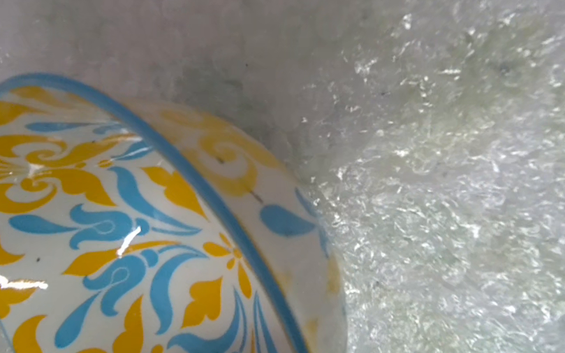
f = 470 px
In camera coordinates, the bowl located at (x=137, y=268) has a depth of 16 cm.
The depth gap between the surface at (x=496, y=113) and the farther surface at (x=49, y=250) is 2 cm.
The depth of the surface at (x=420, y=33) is 13 cm.
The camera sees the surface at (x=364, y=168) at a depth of 15 cm.
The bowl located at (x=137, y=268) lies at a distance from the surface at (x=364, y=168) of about 8 cm.
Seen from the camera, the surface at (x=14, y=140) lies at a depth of 13 cm.
